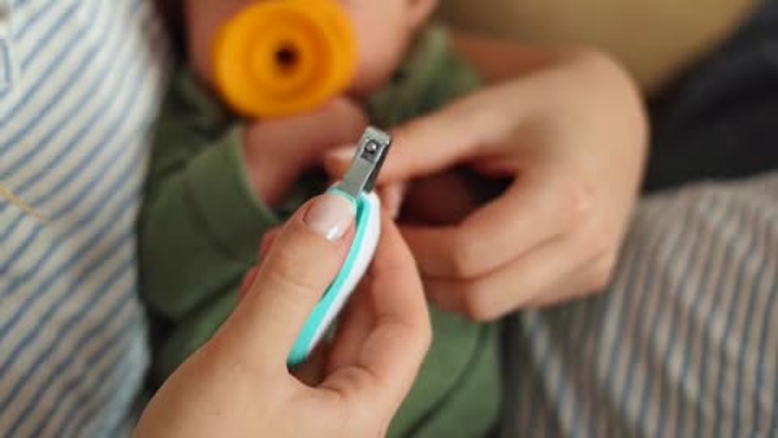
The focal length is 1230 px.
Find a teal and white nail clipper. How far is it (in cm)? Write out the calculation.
Position in the image: (360, 244)
Edges: (303, 360), (383, 133)
Span in the image = √((383 − 303)² + (360 − 133)²) = 241 px
True span ≈ 7.8 cm
Distance = focal length × true span ÷ span in the image = 1230 × 7.8 ÷ 241 = 39.8 cm
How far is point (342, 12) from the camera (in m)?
0.53
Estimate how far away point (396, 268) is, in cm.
41.8
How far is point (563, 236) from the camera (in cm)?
48.6
